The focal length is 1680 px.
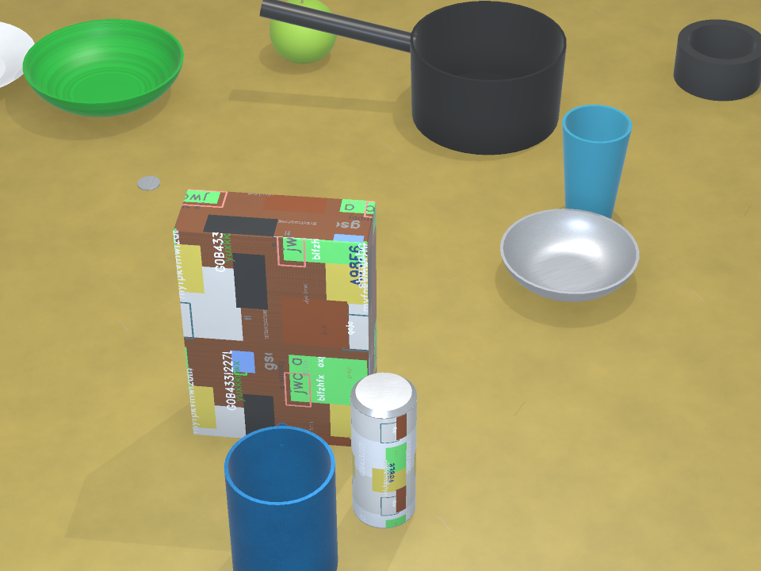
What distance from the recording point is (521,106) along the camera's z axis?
179.4cm

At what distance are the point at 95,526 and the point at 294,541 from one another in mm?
203

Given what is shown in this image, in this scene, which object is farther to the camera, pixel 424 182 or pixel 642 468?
pixel 424 182

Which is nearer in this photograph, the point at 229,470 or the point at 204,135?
the point at 229,470

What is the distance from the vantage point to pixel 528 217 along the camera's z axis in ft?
5.524

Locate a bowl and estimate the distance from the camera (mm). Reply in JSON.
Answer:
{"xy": [569, 254], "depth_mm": 1684}

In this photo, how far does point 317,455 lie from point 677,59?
2.647 feet

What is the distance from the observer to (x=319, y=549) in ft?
4.331

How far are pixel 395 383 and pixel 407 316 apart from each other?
0.910 ft

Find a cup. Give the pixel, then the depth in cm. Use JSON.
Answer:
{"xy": [594, 156], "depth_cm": 166.1}

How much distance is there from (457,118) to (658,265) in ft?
0.923

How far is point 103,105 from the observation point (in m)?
1.828

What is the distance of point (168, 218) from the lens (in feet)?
5.708

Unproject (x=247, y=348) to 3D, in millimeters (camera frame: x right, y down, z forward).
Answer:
(-112, 53, 1419)

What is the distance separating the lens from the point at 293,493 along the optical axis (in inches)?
54.36

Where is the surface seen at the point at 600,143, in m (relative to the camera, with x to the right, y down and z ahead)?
(0.215, -0.139, 1.649)

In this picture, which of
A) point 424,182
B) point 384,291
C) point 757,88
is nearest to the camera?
point 384,291

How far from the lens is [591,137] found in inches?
67.72

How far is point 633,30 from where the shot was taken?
6.660 ft
